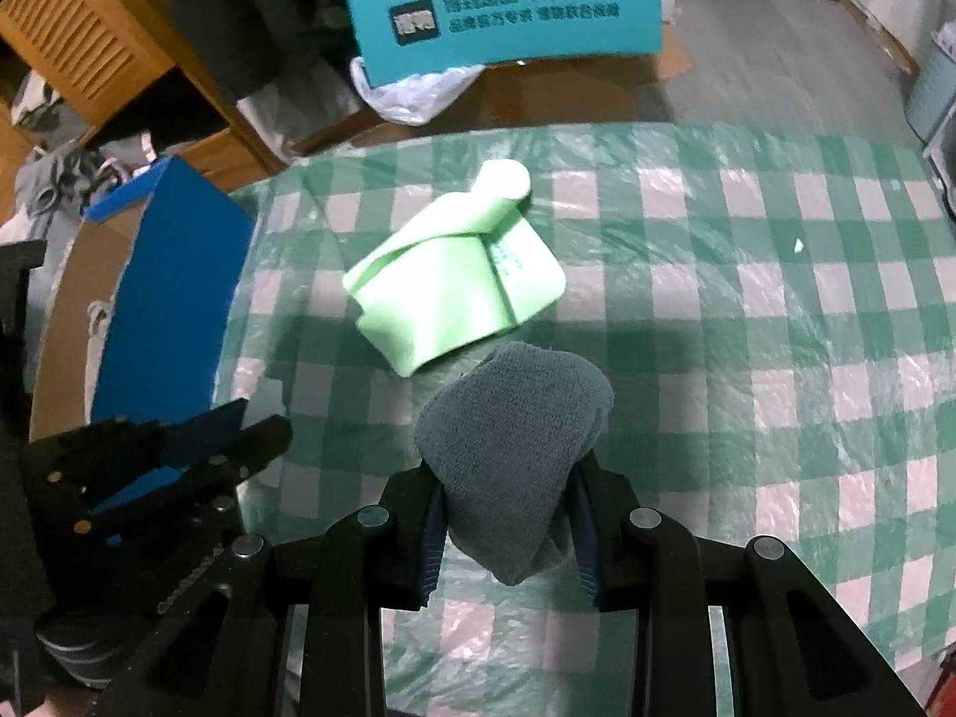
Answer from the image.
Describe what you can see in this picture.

A black gripper holds a grey cloth above a checked plastic table cover, with a folded light green item lying beyond it, a blue-sided cardboard box and another robot arm on the left, and a teal box at the top.

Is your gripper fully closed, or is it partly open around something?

Partly open, gripping a cloth.

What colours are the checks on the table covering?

The checks are green and white.

Depth to the grey knitted cloth @ (513,431), please. Give it in cm.

9.8 cm

